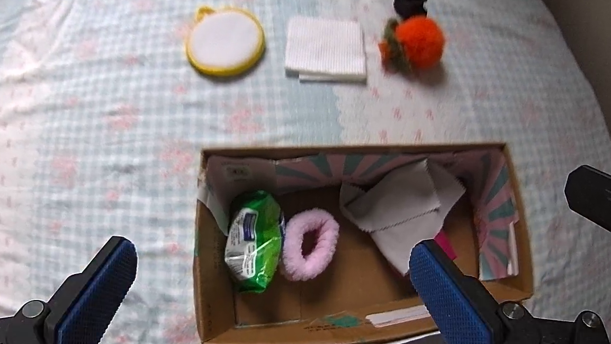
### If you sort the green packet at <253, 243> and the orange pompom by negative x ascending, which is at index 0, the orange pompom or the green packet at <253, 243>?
The orange pompom

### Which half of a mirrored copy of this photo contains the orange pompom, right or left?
Left

